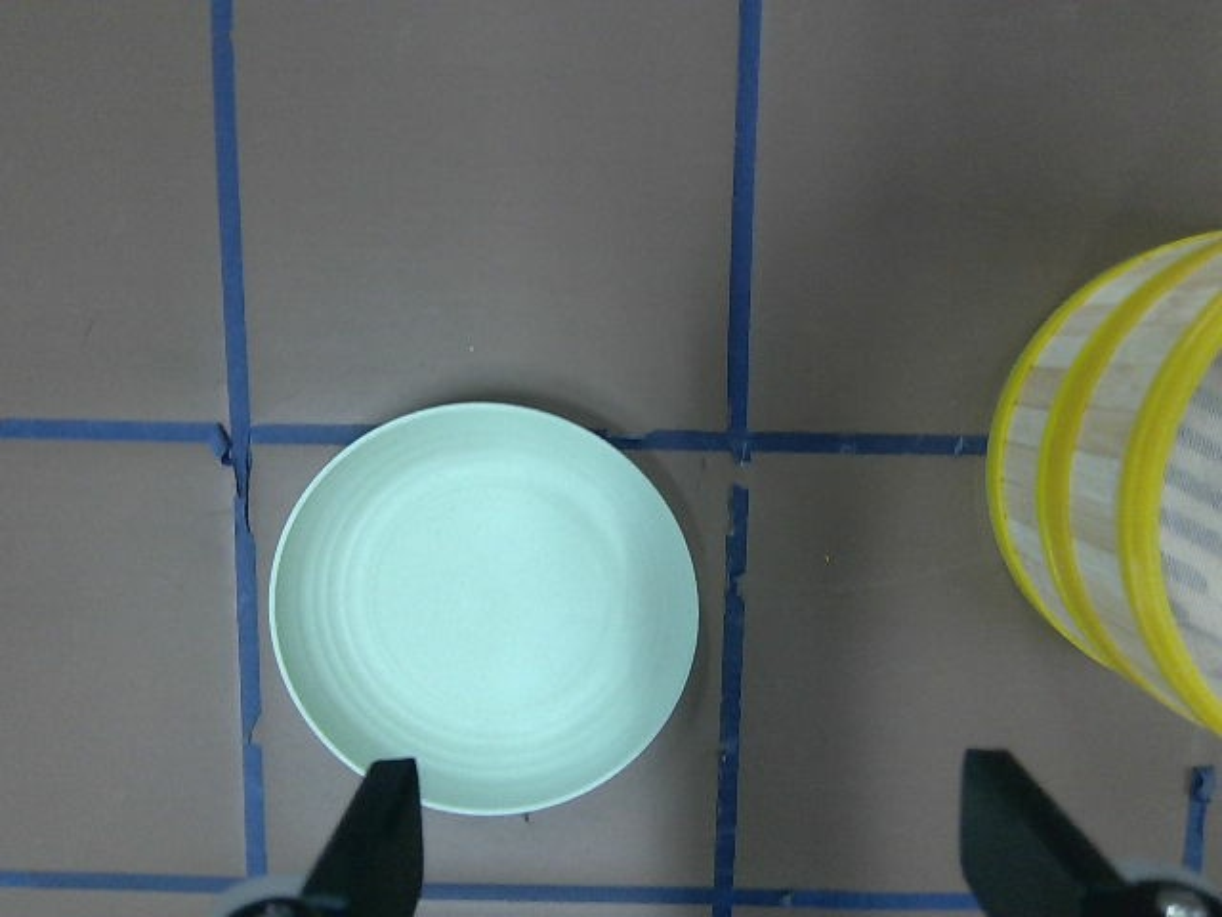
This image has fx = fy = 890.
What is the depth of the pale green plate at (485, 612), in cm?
41.8
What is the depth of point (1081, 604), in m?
0.37
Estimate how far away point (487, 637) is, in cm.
44.3
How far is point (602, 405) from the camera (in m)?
0.43
